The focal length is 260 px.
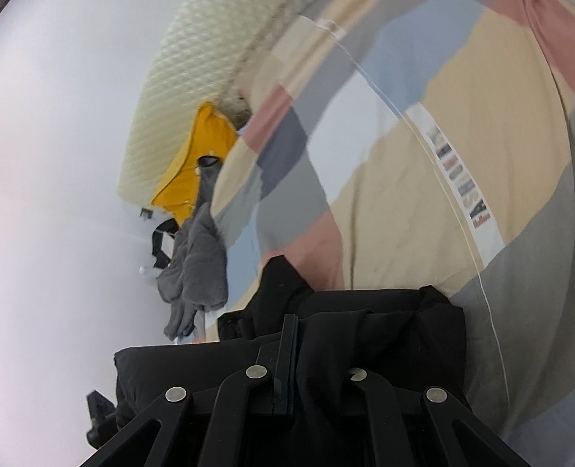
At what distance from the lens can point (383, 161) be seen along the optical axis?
32.8 centimetres

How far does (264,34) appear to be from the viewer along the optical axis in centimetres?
77.8

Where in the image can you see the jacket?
(372, 323)

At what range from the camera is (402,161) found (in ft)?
0.983

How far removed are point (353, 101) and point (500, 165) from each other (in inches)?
10.95

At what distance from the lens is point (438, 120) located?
0.857 ft

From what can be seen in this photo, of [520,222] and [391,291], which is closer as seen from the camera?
[520,222]

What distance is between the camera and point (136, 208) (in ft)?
4.997

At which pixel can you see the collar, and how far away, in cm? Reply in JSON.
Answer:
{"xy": [278, 285], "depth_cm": 32.1}

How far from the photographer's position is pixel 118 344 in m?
1.250

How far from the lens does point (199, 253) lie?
0.732 meters

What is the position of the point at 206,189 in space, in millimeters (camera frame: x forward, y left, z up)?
(977, 317, 175)

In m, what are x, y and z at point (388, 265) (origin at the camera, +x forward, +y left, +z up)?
(0.278, -0.115, -0.035)

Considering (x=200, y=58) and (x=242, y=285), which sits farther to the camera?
(x=200, y=58)

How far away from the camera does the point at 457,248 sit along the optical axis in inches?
8.18

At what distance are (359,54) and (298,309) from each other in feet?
1.522

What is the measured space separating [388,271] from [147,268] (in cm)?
152.3

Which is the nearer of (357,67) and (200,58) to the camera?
(357,67)

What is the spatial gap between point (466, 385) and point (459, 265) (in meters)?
0.112
